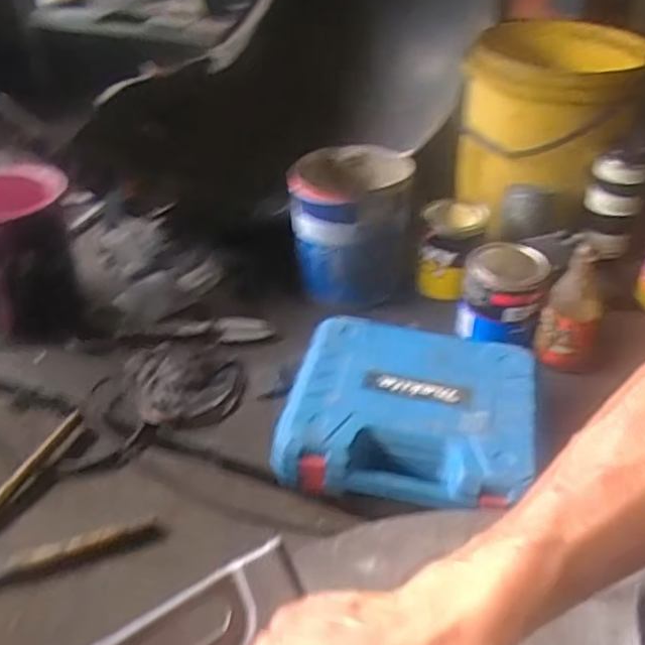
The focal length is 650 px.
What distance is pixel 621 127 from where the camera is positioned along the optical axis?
101.3 cm

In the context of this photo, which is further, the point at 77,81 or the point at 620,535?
the point at 77,81

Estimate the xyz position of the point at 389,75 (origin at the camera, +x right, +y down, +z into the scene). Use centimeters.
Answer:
(12.6, -46.7, 120.8)

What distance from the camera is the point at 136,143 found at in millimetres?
1106

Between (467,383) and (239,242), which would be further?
(239,242)

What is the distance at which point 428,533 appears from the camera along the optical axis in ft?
1.730

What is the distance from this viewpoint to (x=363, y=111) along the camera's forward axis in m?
1.306

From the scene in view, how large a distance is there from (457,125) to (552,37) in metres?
0.219

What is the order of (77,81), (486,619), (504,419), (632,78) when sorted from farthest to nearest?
1. (77,81)
2. (632,78)
3. (504,419)
4. (486,619)

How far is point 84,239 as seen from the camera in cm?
106.8

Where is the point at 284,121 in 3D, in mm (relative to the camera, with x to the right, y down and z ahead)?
(-77, -410, 1299)

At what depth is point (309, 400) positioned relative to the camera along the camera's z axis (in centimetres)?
75.6

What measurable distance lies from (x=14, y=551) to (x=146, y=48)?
1.105 metres

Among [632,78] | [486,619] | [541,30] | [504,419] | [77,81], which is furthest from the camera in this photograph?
[77,81]

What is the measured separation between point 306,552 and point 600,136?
78.2cm

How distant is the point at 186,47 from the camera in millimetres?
1366

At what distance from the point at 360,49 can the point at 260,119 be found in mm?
234

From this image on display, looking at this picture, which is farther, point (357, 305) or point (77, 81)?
point (77, 81)

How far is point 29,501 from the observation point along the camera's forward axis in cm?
71.9

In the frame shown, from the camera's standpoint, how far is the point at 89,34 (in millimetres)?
1350

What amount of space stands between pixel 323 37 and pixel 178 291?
0.530 m

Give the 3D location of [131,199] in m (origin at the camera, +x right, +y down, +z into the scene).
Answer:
(-0.283, -0.182, 0.937)

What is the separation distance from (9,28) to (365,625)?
1.510 m
